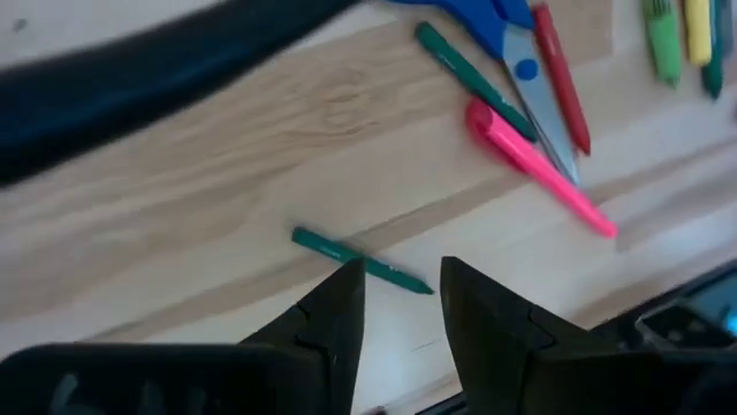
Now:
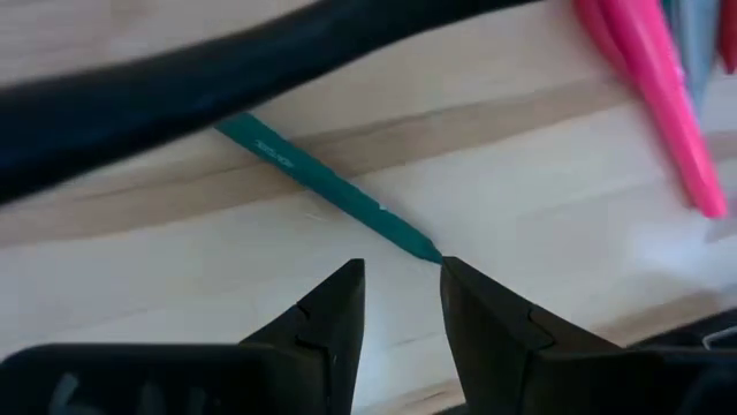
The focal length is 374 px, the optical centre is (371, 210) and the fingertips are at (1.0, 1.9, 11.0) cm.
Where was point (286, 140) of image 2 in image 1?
[333, 241]
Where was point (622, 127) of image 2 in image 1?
[530, 196]
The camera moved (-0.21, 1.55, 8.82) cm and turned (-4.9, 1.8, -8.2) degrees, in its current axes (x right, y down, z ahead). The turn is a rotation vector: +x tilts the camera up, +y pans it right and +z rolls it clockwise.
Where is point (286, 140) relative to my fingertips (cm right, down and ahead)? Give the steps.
Match in image 1: (333, 241)
Lens distortion: small
Without the rotation = (333, 241) rotated by (4.9, -1.8, 8.2) degrees = (319, 203)
Parallax in y = 203 - 140 = 63 px
Pixels from centre = 203 - 210 = -7 px
Depth = (focal length × move down - pixels from centre × move ahead) / parallax = (374 × 1.55 - (-7) × 8.82) / 63 = (579.7 - (-61.74)) / 63 = 641.44 / 63 = 10.2 cm
Right of the camera = (x - centre x) × depth / focal length = (286 - 371) × 10.2 / 374 = -2.3 cm
Down from the camera = (y - centre y) × depth / focal length = (140 - 210) × 10.2 / 374 = -1.9 cm
From the fingertips = (right, down, depth) - fingertips = (-2.3, -1.9, 10.2) - (1.0, 1.9, 11.0) = (-3.3, -3.8, -0.8) cm
Would the fingertips close on that exact spot? no
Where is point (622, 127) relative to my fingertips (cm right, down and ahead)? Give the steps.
Match in image 1: (530, 196)
Lens distortion: small
Without the rotation = (530, 196) rotated by (4.9, -1.8, 8.2) degrees = (520, 186)
Parallax in x = 520 - 622 = -102 px
Pixels from centre = 520 - 371 = 149 px
Depth = (focal length × move right - pixels from centre × move ahead) / parallax = (374 × (-0.21) - 149 × 8.82) / (-102) = (-78.54 - 1314.18) / (-102) = -1392.72 / (-102) = 13.7 cm
Right of the camera ≈ 9.4 cm
Down from the camera ≈ -3.1 cm
From the fingertips = (right, down, depth) - fingertips = (9.4, -3.1, 13.7) - (1.0, 1.9, 11.0) = (8.4, -5.0, 2.7) cm
Would the fingertips close on that exact spot? no
